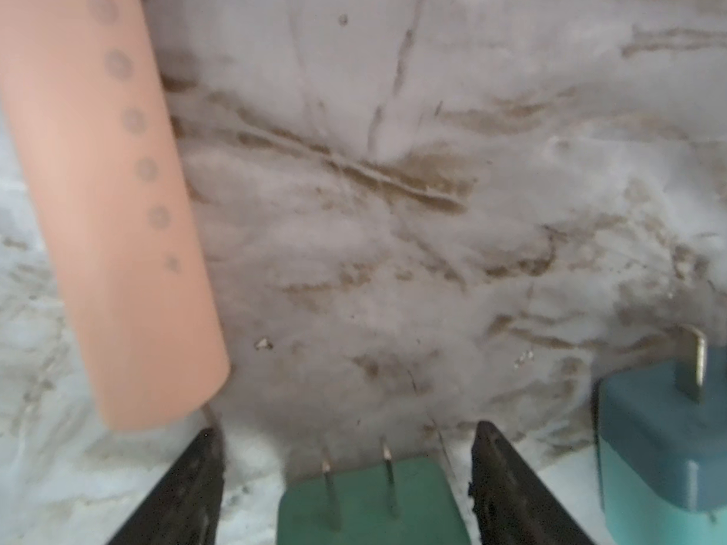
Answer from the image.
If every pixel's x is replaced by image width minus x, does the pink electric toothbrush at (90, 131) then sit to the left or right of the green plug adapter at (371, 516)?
right
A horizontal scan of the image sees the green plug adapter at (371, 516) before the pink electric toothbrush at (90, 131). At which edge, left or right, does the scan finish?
left
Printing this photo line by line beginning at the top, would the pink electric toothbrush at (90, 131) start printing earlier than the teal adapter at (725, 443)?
yes
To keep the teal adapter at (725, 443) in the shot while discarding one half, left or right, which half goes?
left
